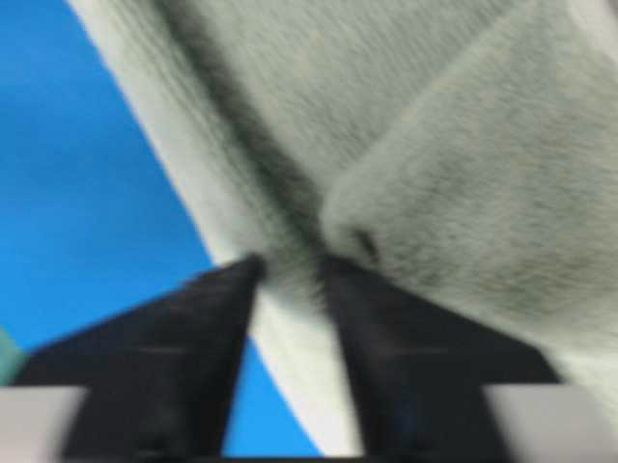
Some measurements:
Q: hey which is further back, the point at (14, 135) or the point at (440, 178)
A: the point at (14, 135)
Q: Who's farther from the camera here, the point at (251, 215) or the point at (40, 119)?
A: the point at (40, 119)
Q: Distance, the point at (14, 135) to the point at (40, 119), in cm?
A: 0.9 centimeters
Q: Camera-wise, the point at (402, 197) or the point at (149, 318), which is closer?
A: the point at (149, 318)
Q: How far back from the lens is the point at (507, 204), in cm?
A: 14.4 centimeters
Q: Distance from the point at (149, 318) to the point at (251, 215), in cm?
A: 5.8 centimeters
